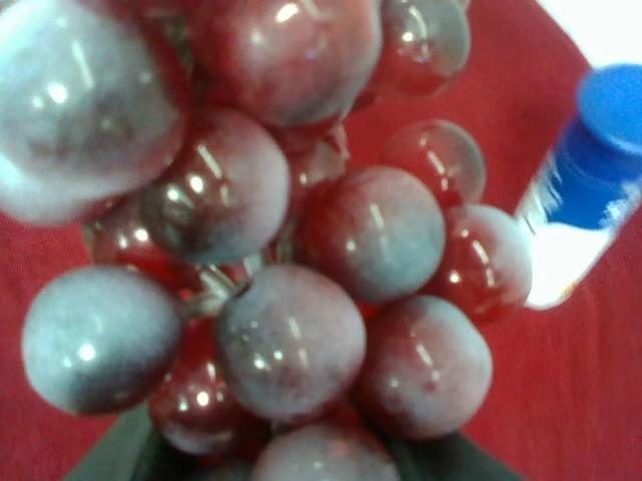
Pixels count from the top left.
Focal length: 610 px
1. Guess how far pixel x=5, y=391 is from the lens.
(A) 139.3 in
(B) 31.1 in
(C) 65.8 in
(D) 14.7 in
D
